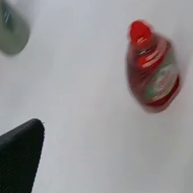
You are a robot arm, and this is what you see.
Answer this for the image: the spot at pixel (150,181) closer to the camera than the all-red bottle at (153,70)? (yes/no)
no

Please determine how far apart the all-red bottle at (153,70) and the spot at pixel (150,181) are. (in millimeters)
186 mm

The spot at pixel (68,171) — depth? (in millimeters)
548 mm

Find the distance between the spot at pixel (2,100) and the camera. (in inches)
25.1 in

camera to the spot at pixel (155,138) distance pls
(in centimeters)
52.3 cm

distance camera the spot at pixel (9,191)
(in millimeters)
116 mm

